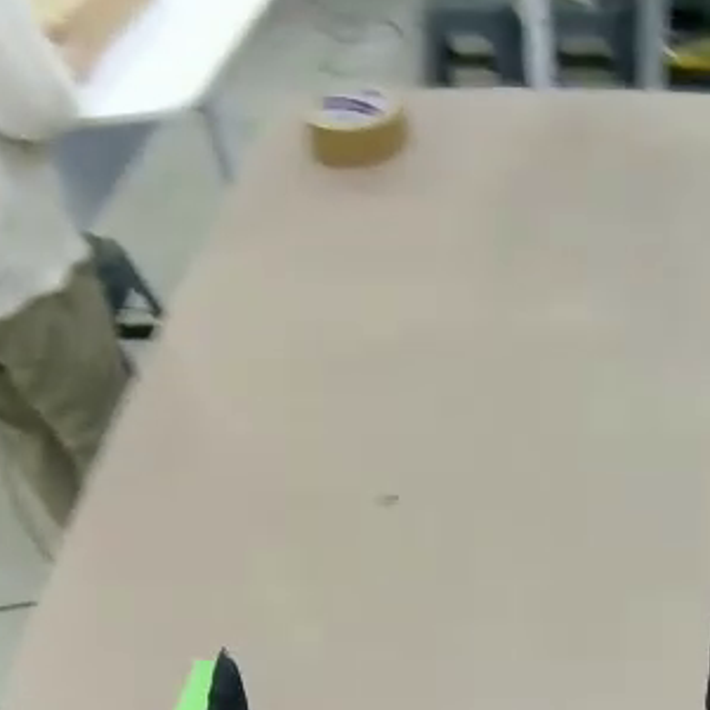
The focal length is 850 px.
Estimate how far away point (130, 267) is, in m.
1.70
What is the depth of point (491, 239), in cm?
77.7
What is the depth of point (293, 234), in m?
0.81
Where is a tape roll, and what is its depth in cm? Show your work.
Position in the image: (359, 126)
Edges: (310, 128), (406, 128)
Apparent size = 406 - 310 = 96 px
Real size: about 10.2 cm
Depth = focal length * real size / apparent size = 850 * 10.2 / 96 = 90.3 cm
